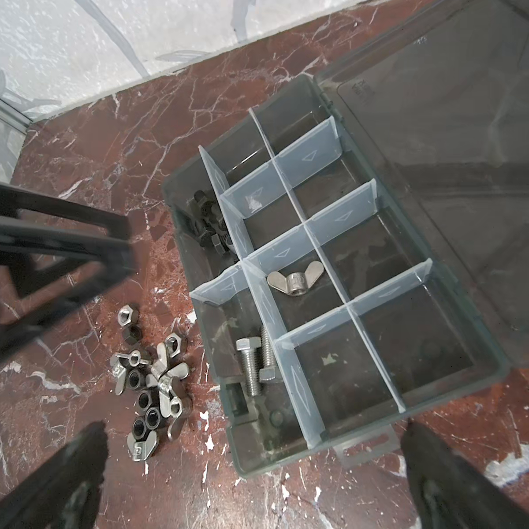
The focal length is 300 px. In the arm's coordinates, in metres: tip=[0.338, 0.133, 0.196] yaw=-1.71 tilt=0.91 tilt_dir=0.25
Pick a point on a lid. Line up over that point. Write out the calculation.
Lid: at (513, 116)
Where the gripper would land: (346, 402)
Offset right in the image: about 0.164 m
Offset up in the image: about 0.213 m
Image right, in the arm's axes = (cos(yaw), sin(yaw)) = (cos(-1.71), sin(-1.71)) = (-0.139, -0.990)
Image up, in the arm's axes = (-sin(yaw), cos(yaw)) = (0.990, -0.139)
Move = offset right * image right + offset up * image up = 0.164 * (-0.139, -0.990) + 0.213 * (0.990, -0.139) = (0.188, -0.192) m
Goal = tip + move = (0.338, 0.133) + (0.188, -0.192) = (0.526, -0.059) m
Length of the move = sqrt(0.188^2 + (-0.192)^2) = 0.269 m
Lined up before moving (within 0.02 m)? 0.269 >= 0.02, so no
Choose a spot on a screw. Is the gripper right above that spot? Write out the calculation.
Screw: at (246, 344)
Where the gripper would land: (346, 402)
Offset right in the image: about -0.081 m
Offset up in the image: about 0.046 m
Image right, in the arm's axes = (cos(yaw), sin(yaw)) = (cos(-1.71), sin(-1.71)) = (-0.139, -0.990)
Image up, in the arm's axes = (-sin(yaw), cos(yaw)) = (0.990, -0.139)
Move = offset right * image right + offset up * image up = -0.081 * (-0.139, -0.990) + 0.046 * (0.990, -0.139) = (0.057, 0.074) m
Goal = tip + move = (0.338, 0.133) + (0.057, 0.074) = (0.395, 0.207) m
Length of the move = sqrt(0.057^2 + 0.074^2) = 0.093 m
Lined up (within 0.02 m)? 0.093 >= 0.02, so no
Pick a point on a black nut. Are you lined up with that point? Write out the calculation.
Black nut: at (131, 335)
Where the gripper would land: (346, 402)
Offset right in the image: about -0.237 m
Offset up in the image: about 0.066 m
Image right, in the arm's axes = (cos(yaw), sin(yaw)) = (cos(-1.71), sin(-1.71)) = (-0.139, -0.990)
Image up, in the arm's axes = (-sin(yaw), cos(yaw)) = (0.990, -0.139)
Move = offset right * image right + offset up * image up = -0.237 * (-0.139, -0.990) + 0.066 * (0.990, -0.139) = (0.098, 0.225) m
Goal = tip + move = (0.338, 0.133) + (0.098, 0.225) = (0.436, 0.358) m
Length of the move = sqrt(0.098^2 + 0.225^2) = 0.245 m
Lined up (within 0.02 m)? 0.245 >= 0.02, so no
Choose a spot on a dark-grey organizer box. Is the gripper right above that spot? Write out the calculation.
Dark-grey organizer box: at (469, 164)
Where the gripper would land: (346, 402)
Offset right in the image: about 0.126 m
Offset up in the image: about 0.180 m
Image right, in the arm's axes = (cos(yaw), sin(yaw)) = (cos(-1.71), sin(-1.71)) = (-0.139, -0.990)
Image up, in the arm's axes = (-sin(yaw), cos(yaw)) = (0.990, -0.139)
Move = offset right * image right + offset up * image up = 0.126 * (-0.139, -0.990) + 0.180 * (0.990, -0.139) = (0.161, -0.150) m
Goal = tip + move = (0.338, 0.133) + (0.161, -0.150) = (0.499, -0.017) m
Length of the move = sqrt(0.161^2 + (-0.150)^2) = 0.220 m
Lined up (within 0.02 m)? 0.220 >= 0.02, so no
